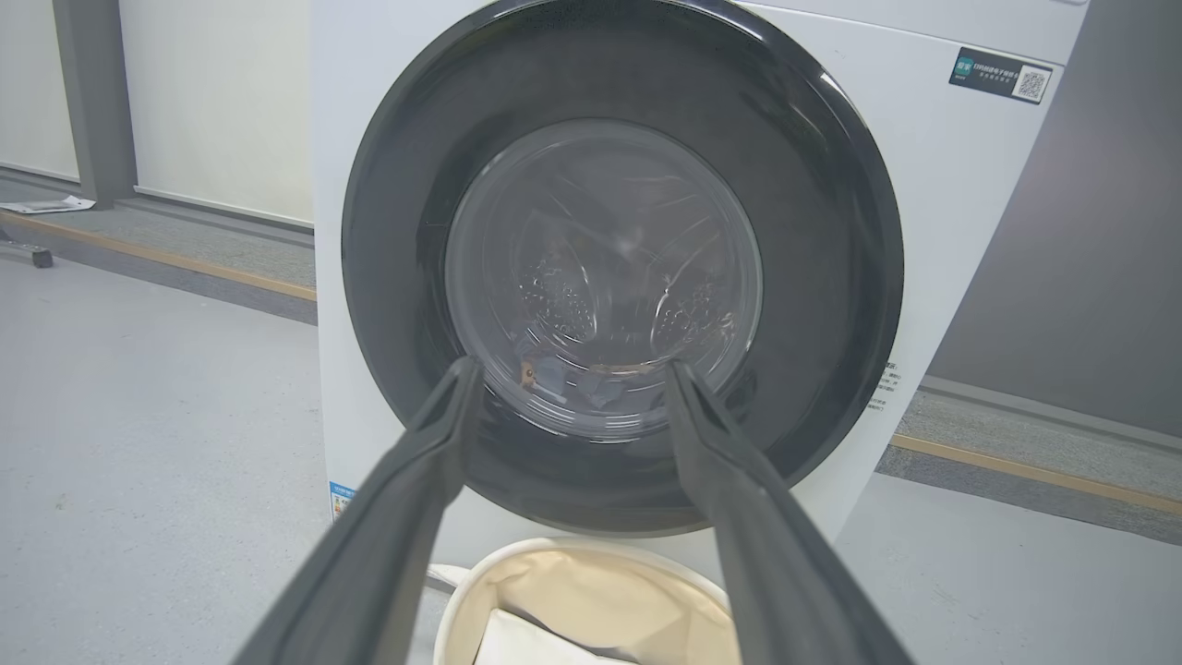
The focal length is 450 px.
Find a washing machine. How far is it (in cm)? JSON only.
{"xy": [642, 183], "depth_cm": 39.8}
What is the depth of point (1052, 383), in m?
1.226
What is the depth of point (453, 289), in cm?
47.2
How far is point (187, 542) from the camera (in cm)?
63.0
